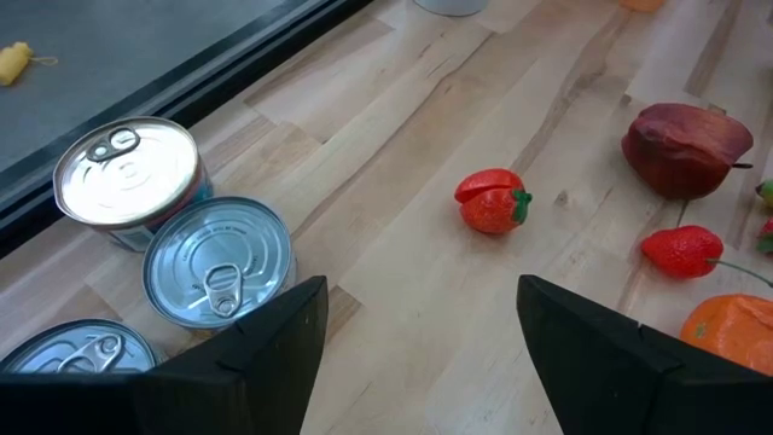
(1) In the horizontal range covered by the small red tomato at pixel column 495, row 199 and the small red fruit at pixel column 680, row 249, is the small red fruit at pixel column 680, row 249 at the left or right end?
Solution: right
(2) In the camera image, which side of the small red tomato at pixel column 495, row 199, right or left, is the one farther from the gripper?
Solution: right
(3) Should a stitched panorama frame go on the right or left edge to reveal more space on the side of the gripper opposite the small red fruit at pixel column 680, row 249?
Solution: left
